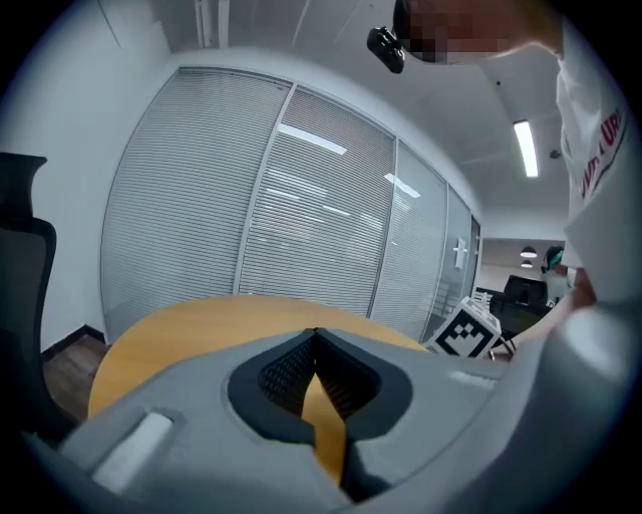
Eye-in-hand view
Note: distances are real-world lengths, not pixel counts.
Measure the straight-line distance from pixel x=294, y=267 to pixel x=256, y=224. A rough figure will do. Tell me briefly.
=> Approximately 372 millimeters.
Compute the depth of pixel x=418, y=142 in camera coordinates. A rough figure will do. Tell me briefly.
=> Looks like 1417 millimeters.
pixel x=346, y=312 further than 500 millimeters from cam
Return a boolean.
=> True
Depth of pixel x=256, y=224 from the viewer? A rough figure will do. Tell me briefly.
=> Estimated at 888 millimeters.
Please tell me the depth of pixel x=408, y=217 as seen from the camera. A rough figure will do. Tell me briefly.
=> Approximately 1379 millimeters.
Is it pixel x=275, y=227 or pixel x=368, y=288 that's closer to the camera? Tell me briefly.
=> Pixel x=275, y=227, I think.
